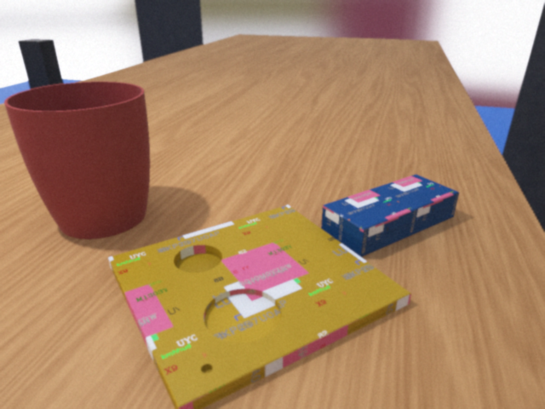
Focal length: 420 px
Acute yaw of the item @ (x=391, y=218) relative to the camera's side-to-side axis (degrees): 34
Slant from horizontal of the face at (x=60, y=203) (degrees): 81
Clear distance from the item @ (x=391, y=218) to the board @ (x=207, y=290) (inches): 0.2
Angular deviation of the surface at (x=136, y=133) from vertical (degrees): 2
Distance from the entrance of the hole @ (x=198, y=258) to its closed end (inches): 0.3
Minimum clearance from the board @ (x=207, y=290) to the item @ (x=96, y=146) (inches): 1.5
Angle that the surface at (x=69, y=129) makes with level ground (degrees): 89
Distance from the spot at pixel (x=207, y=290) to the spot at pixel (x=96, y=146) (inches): 4.9
